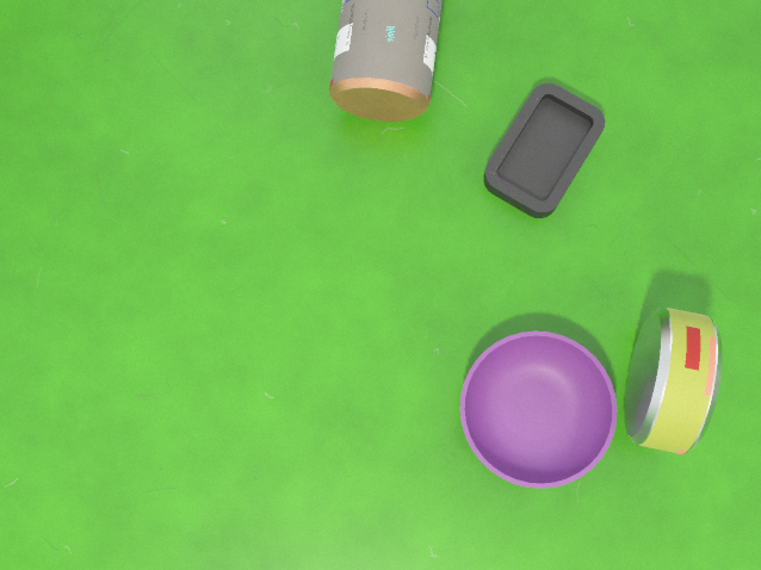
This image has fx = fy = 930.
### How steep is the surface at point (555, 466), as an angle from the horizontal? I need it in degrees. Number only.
49

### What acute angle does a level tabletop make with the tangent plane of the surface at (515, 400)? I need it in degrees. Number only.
0

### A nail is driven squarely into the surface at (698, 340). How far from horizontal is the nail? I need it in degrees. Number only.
61

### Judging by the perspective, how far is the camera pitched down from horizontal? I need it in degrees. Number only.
79

